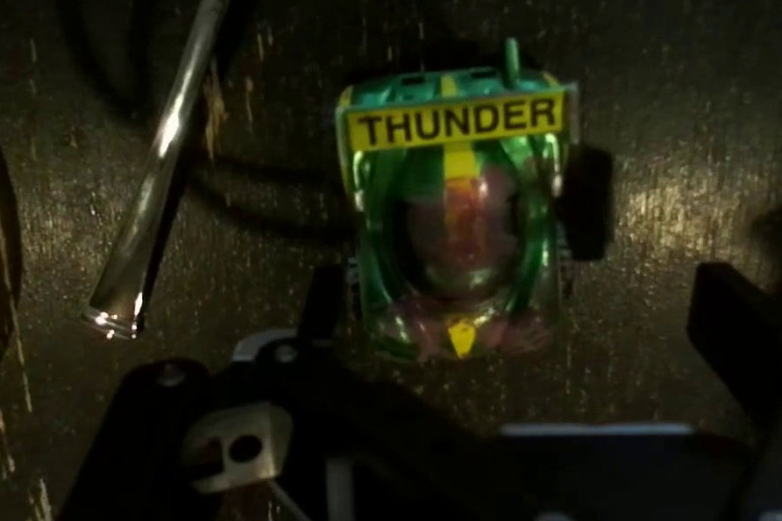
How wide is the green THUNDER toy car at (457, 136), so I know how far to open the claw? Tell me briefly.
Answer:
Around 0.046 m across.
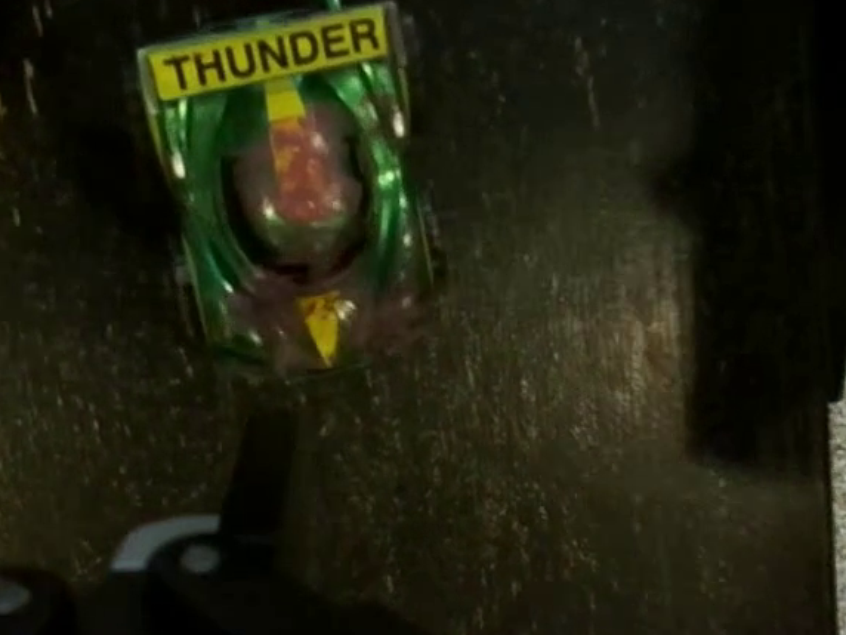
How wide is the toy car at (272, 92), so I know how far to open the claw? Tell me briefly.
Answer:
Around 0.047 m across.
